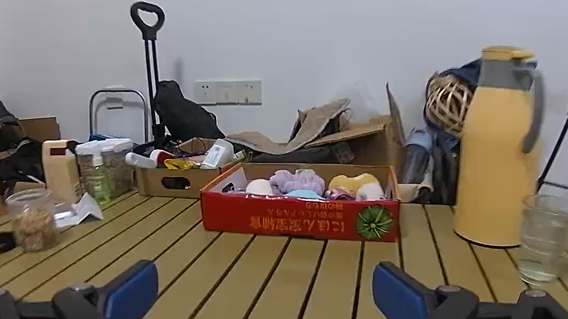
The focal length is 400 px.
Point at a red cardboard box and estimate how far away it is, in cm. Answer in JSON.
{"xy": [352, 220], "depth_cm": 60.8}
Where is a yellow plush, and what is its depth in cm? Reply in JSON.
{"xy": [364, 179], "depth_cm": 76.0}
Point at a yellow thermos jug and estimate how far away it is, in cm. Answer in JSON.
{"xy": [497, 175], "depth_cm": 53.4}
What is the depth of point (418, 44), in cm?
122.7
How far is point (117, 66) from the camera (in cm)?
152.3
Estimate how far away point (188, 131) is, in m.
1.246
